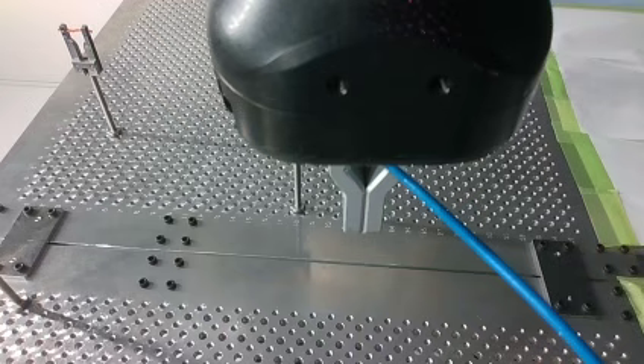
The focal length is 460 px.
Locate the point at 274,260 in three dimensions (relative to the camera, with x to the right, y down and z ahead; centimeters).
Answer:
(-6.0, 8.0, 54.0)

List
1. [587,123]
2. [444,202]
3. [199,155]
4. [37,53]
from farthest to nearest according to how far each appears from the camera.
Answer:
[37,53], [587,123], [199,155], [444,202]

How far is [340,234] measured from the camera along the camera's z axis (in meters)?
0.568

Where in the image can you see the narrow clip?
(78, 41)

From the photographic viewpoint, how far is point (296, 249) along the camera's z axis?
0.551 metres

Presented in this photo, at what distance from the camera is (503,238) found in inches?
22.43

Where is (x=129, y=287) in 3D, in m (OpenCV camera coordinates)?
(-0.216, 0.105, 0.512)

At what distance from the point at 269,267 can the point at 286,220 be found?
7.2 centimetres

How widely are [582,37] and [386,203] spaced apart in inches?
24.27

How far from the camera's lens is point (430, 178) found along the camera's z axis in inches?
25.09

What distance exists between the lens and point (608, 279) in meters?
0.533

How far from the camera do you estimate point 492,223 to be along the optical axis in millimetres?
585

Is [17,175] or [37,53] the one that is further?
[37,53]

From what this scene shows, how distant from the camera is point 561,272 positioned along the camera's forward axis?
1.753 feet

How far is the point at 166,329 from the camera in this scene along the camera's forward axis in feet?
1.572

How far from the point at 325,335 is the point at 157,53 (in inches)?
23.80

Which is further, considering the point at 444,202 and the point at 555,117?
the point at 555,117

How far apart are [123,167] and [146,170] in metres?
0.033
